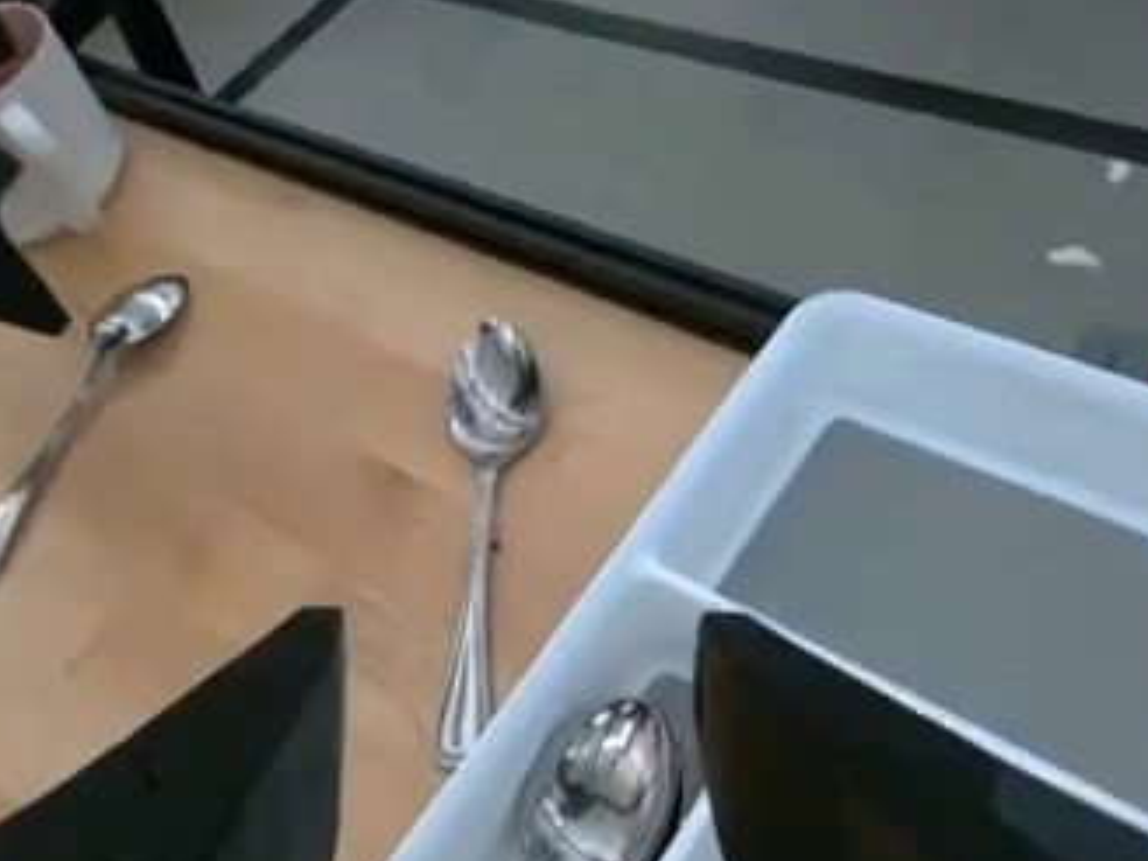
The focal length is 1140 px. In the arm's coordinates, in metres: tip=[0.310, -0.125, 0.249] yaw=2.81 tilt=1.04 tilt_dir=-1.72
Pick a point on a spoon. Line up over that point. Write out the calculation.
Spoon: pixel (572, 817)
Where the gripper would land: below the picture
Offset right in the picture ≈ -0.036 m
Offset up in the picture ≈ 0.065 m
Picture right, in the arm's axes = (cos(yaw), sin(yaw)) = (cos(2.81), sin(2.81)) = (-0.946, 0.326)
Picture up, in the arm's axes = (-sin(yaw), cos(yaw)) = (-0.326, -0.946)
Move = offset right × picture right + offset up × picture up = -0.036 × (-0.946, 0.326) + 0.065 × (-0.326, -0.946) = (0.013, -0.073) m
Goal = tip + move = (0.310, -0.125) + (0.013, -0.073) = (0.323, -0.198) m
Length of the move = √(0.013² + (-0.073)²) = 0.074 m
Already lined up (within 0.02 m)? 0.074 ≥ 0.02, so no
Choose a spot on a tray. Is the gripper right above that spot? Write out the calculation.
Tray: pixel (1114, 519)
Where the gripper would land: below the picture
Offset right in the picture ≈ 0.142 m
Offset up in the picture ≈ 0.154 m
Picture right, in the arm's axes = (cos(yaw), sin(yaw)) = (cos(2.81), sin(2.81)) = (-0.946, 0.326)
Picture up, in the arm's axes = (-sin(yaw), cos(yaw)) = (-0.326, -0.946)
Move = offset right × picture right + offset up × picture up = 0.142 × (-0.946, 0.326) + 0.154 × (-0.326, -0.946) = (-0.185, -0.099) m
Goal = tip + move = (0.310, -0.125) + (-0.185, -0.099) = (0.125, -0.224) m
Length of the move = √((-0.185)² + (-0.099)²) = 0.210 m
Lined up (within 0.02 m)? 0.210 ≥ 0.02, so no
